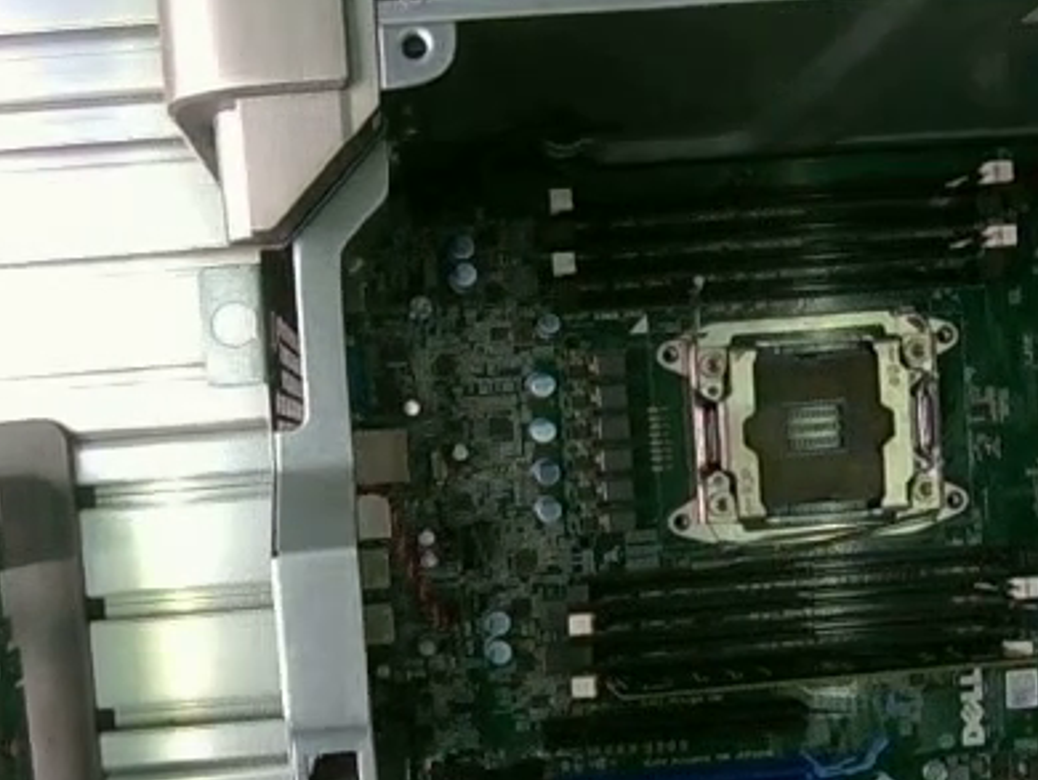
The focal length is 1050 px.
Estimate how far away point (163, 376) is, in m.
0.367
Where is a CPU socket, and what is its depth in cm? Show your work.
Location: (813, 408)
Edge pixels: (692, 434), (937, 418)
Size in pixels = √((937 - 692)² + (434 - 418)²) = 246 px
Physical size ≈ 8.3 cm
Depth = focal length · physical size / size in pixels = 1050 · 8.3 / 246 = 35.4 cm
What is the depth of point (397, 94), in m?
0.205
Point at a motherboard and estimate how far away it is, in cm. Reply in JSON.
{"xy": [789, 507], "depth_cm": 35.0}
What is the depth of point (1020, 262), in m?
0.352
